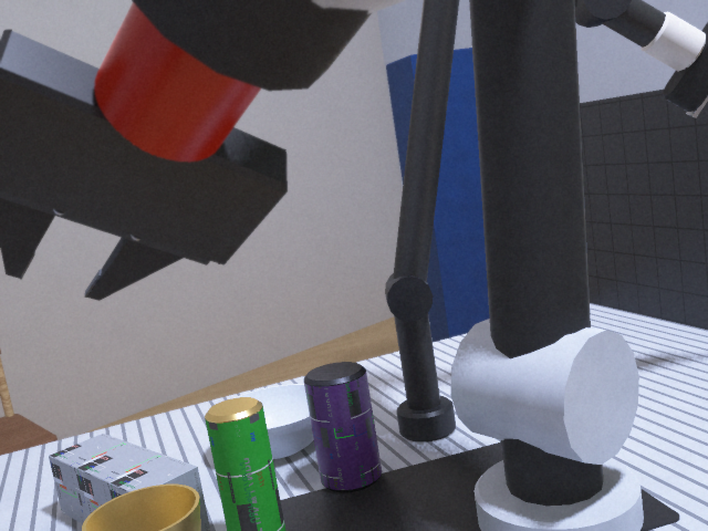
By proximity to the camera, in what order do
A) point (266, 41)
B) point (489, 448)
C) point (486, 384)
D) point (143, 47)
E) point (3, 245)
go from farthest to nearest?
point (489, 448), point (486, 384), point (3, 245), point (143, 47), point (266, 41)

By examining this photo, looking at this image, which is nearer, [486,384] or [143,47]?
[143,47]

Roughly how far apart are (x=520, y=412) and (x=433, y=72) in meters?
0.394

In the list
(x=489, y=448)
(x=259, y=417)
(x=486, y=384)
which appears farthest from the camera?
(x=489, y=448)

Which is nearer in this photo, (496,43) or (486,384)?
(496,43)

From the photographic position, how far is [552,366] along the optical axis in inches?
22.32

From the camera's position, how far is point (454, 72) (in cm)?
209.4

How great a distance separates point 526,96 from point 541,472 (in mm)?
302

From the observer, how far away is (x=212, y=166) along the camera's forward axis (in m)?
0.295

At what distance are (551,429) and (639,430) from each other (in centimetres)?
28.9

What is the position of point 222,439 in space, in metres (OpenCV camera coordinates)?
(-0.115, 0.153, 0.649)

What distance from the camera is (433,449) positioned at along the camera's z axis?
0.835m

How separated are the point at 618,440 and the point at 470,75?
166.7 centimetres

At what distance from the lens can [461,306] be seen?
7.150ft

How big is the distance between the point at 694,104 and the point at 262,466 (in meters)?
0.600

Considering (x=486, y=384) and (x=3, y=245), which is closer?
(x=3, y=245)

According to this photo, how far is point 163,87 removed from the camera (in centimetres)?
24.9

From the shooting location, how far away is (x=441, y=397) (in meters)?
0.894

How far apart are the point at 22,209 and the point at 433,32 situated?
1.887ft

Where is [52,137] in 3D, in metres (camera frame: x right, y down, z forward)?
(-0.114, -0.048, 0.278)

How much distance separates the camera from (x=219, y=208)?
0.315 metres

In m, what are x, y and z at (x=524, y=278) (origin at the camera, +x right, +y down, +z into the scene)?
(0.135, 0.010, 0.582)

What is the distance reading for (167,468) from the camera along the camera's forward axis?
725mm
